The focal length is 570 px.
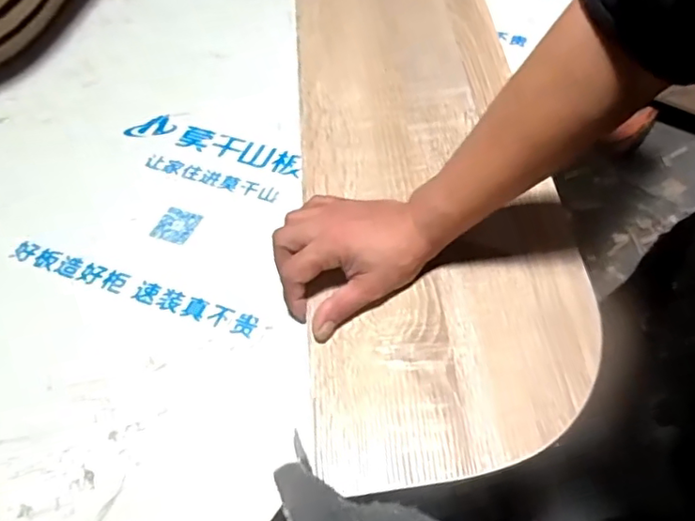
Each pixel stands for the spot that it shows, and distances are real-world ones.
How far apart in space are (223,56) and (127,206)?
222 millimetres

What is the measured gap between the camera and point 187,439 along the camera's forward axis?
421 mm

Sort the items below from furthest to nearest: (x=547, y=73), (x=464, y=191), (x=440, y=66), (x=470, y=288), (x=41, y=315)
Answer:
1. (x=440, y=66)
2. (x=41, y=315)
3. (x=470, y=288)
4. (x=464, y=191)
5. (x=547, y=73)

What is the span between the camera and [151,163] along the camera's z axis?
568 millimetres

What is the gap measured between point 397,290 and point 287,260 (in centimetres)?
8.7

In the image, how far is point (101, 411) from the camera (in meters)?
0.44

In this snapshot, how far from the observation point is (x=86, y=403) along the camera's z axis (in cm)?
44.1

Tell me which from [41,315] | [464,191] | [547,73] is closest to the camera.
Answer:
[547,73]

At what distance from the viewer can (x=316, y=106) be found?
0.58 metres

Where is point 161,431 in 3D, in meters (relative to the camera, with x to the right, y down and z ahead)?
(-0.127, 0.118, 0.424)

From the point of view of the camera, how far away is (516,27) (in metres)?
0.65

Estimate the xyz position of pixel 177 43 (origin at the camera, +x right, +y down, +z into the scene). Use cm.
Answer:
(-19.0, -24.9, 67.1)

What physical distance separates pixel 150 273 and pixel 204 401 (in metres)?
0.12

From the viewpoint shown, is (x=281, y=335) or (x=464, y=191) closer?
(x=464, y=191)

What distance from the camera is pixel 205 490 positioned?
404mm

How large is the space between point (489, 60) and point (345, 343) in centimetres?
35.9

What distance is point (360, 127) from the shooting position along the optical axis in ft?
1.83

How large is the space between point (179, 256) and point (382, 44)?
1.059 ft

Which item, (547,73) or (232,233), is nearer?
(547,73)

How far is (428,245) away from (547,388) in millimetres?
133

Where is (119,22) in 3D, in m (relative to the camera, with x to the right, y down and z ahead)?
(-0.264, -0.281, 0.698)

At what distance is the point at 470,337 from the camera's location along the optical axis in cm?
42.3

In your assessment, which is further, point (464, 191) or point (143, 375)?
point (143, 375)
